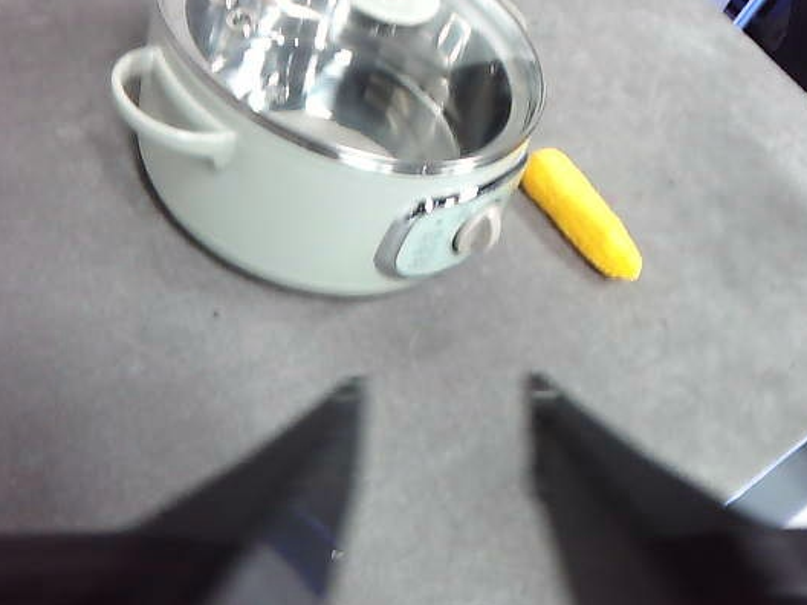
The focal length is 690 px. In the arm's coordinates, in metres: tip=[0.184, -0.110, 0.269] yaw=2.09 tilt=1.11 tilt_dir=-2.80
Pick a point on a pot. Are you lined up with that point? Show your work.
Pot: at (304, 179)
Going straight down, the gripper lands: below the picture
Offset right in the picture ≈ -0.026 m
Offset up in the picture ≈ 0.202 m
Picture right, in the arm's axes = (cos(yaw), sin(yaw)) = (cos(2.09), sin(2.09)) = (-0.496, 0.868)
Picture up, in the arm's axes = (-sin(yaw), cos(yaw)) = (-0.868, -0.496)
Move = offset right × picture right + offset up × picture up = -0.026 × (-0.496, 0.868) + 0.202 × (-0.868, -0.496) = (-0.162, -0.123) m
Goal = tip + move = (0.184, -0.110) + (-0.162, -0.123) = (0.022, -0.233) m
Length of the move = √((-0.162)² + (-0.123)²) = 0.203 m
Lined up (within 0.02 m)? 0.203 ≥ 0.02, so no
